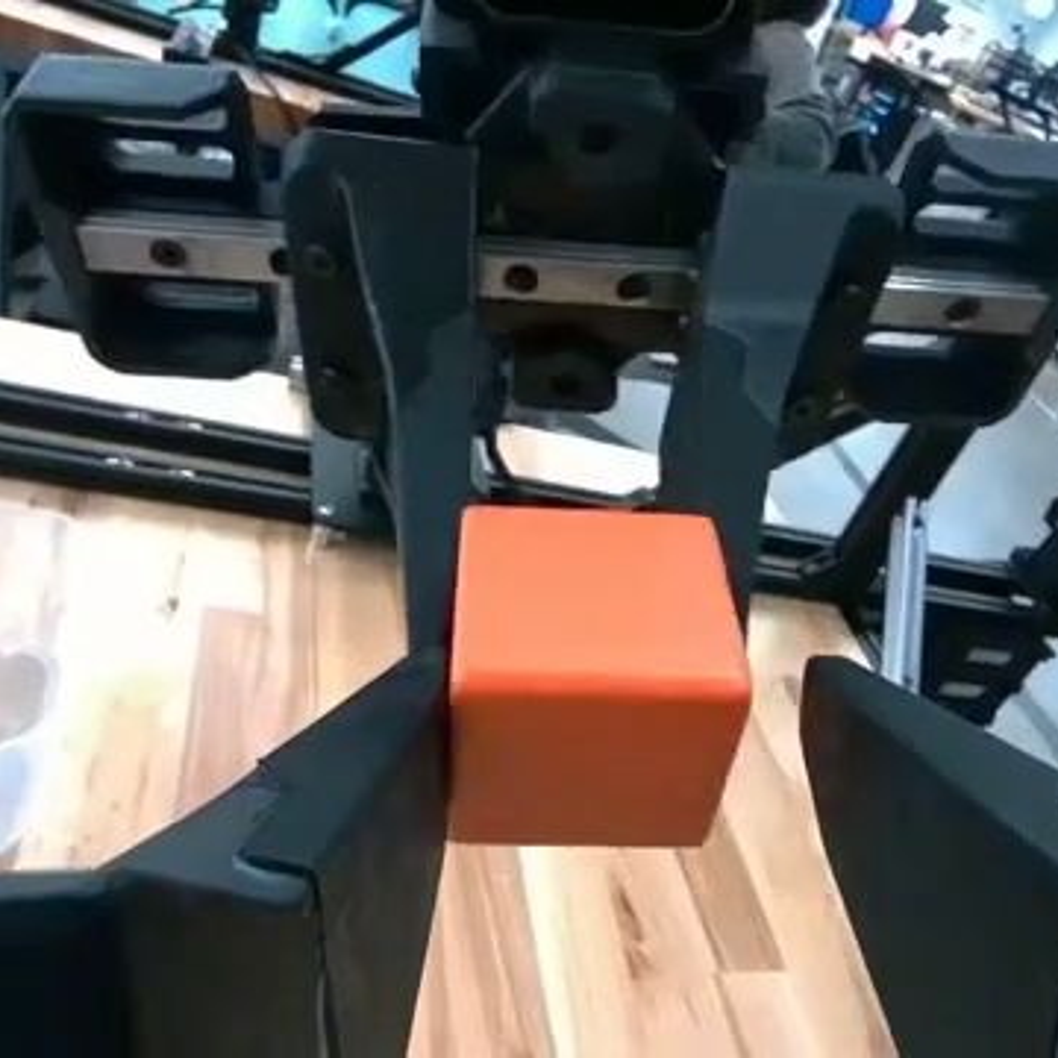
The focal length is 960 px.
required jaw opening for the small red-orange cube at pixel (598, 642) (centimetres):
3
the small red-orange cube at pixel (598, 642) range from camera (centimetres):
11
